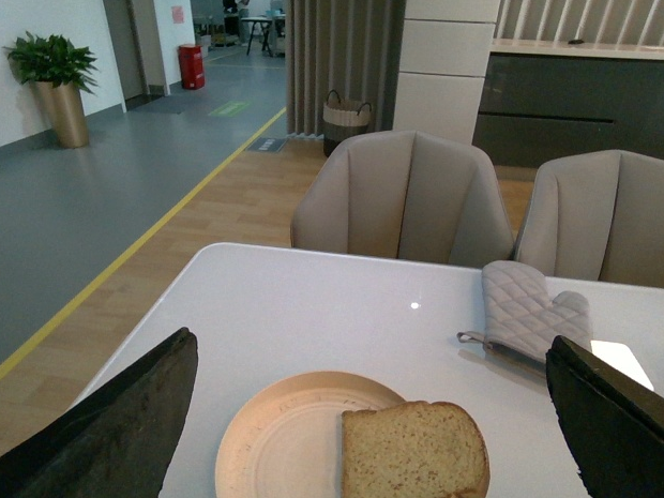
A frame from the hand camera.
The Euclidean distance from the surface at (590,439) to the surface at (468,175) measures 83.6 centimeters.
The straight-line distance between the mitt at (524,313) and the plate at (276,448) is 40.2 centimeters.
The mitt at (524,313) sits 62.6 centimeters from the camera.
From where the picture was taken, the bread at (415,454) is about 40.4 centimeters away.
